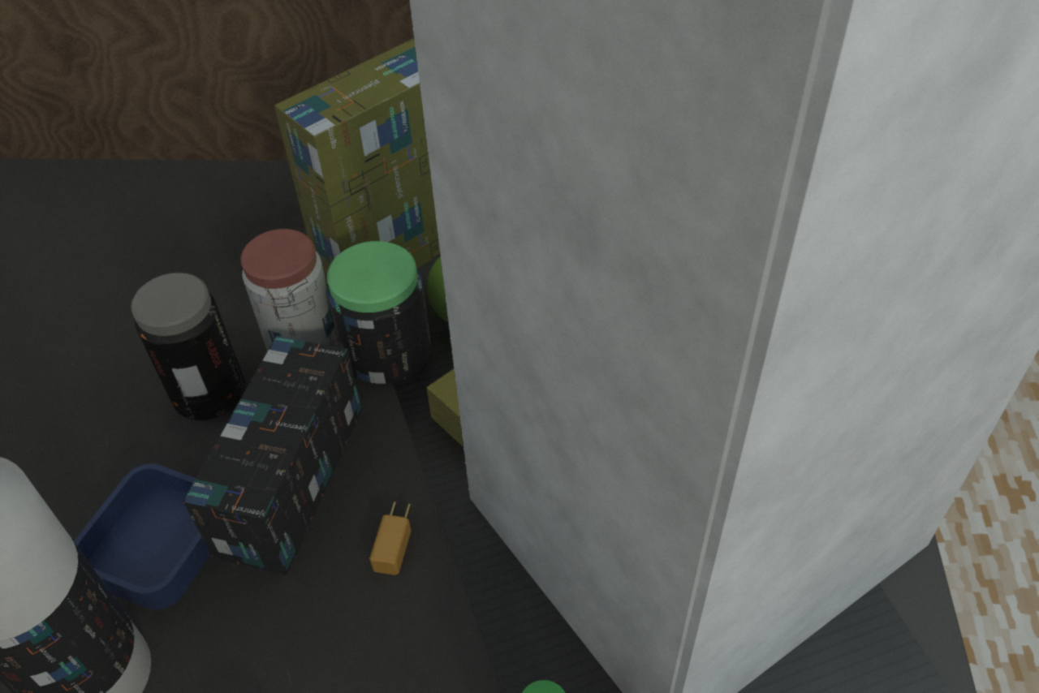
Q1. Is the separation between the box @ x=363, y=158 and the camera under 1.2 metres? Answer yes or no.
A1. Yes.

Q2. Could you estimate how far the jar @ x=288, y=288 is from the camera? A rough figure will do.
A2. 0.85 metres.

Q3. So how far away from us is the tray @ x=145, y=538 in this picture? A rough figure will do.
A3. 0.83 metres.

